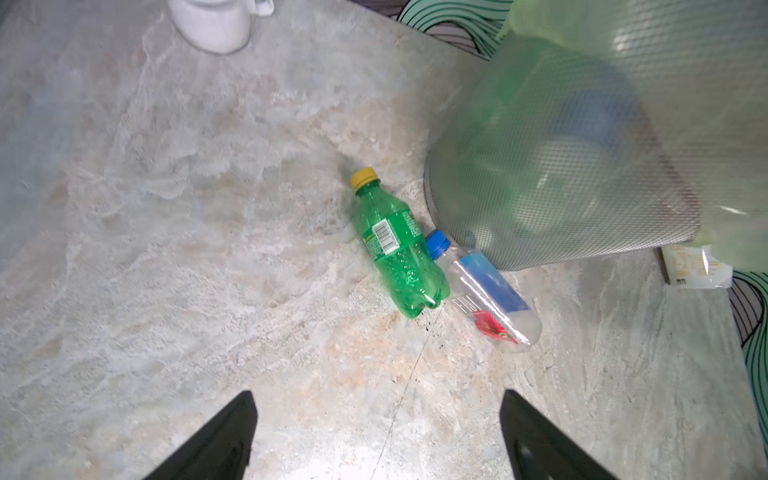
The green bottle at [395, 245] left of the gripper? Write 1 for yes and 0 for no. 0
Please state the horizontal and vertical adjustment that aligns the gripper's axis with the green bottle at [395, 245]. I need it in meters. right 0.019, down 0.032
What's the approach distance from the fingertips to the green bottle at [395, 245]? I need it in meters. 0.181
